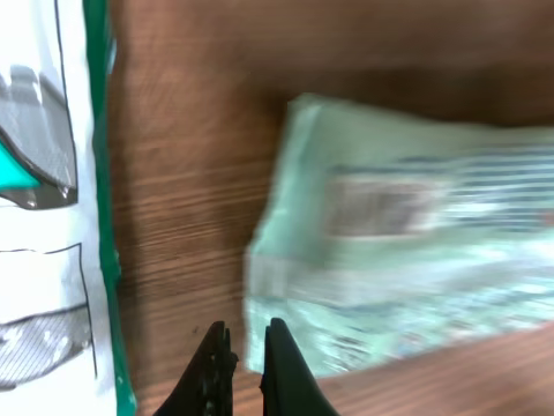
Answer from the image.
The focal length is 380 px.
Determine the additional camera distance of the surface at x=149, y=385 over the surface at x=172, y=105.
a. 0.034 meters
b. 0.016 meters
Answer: a. 0.034 meters
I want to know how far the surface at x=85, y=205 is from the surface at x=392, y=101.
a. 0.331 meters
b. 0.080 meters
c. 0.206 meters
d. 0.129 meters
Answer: b. 0.080 meters
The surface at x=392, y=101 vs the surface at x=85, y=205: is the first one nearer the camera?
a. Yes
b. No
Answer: b. No
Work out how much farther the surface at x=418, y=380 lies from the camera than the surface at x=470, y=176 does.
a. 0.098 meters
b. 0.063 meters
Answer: b. 0.063 meters
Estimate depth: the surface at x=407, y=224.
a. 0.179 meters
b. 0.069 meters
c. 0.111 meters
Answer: c. 0.111 meters
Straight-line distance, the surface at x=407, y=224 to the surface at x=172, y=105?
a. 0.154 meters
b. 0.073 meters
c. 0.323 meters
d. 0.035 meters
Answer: b. 0.073 meters
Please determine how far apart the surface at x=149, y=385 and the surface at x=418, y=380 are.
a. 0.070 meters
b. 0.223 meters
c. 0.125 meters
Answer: c. 0.125 meters
